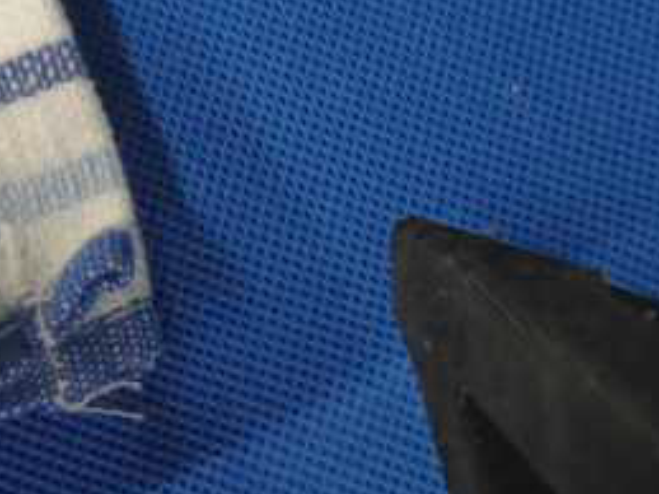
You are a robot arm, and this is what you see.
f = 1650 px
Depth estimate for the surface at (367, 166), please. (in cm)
19

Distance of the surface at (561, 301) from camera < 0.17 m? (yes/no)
yes

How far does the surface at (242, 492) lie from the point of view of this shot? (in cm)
18

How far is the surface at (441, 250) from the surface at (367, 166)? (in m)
0.04

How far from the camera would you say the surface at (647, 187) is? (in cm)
19

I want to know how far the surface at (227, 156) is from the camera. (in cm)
19

